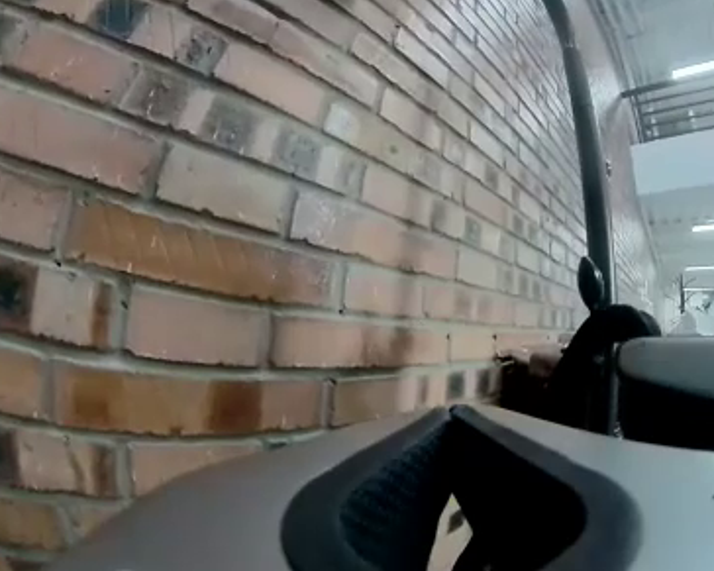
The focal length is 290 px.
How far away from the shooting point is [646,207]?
2502 mm

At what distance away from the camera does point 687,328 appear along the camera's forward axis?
1.584ft

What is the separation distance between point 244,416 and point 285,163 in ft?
0.782

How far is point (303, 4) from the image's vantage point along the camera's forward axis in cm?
28.1

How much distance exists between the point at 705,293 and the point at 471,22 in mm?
6166

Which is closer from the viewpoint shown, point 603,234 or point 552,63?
point 603,234

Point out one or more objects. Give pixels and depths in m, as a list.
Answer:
- strap (601,348): 0.172 m

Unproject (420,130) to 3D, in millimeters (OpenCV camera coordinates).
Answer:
(82, -223, 387)

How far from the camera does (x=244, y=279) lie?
272mm

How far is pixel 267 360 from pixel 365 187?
0.211 meters

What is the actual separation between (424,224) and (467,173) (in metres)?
0.147

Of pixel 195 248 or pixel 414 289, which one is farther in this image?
pixel 414 289

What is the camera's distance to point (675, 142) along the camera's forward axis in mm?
1913

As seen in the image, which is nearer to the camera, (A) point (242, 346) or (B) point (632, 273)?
(A) point (242, 346)

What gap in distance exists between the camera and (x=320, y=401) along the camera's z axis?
30.9 centimetres

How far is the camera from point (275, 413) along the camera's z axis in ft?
0.933

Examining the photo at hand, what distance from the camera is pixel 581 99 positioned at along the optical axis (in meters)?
0.208

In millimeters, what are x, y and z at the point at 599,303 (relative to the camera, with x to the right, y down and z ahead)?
(178, 17, 173)
